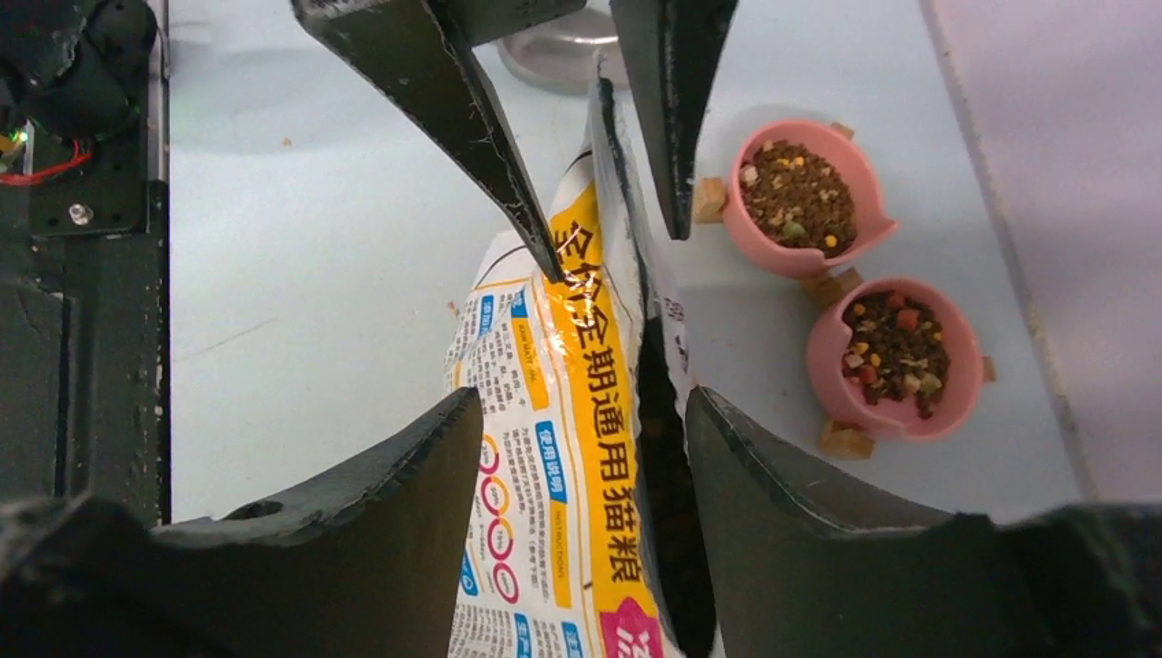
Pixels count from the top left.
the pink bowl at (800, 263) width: 134 mm
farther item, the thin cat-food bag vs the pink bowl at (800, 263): The pink bowl
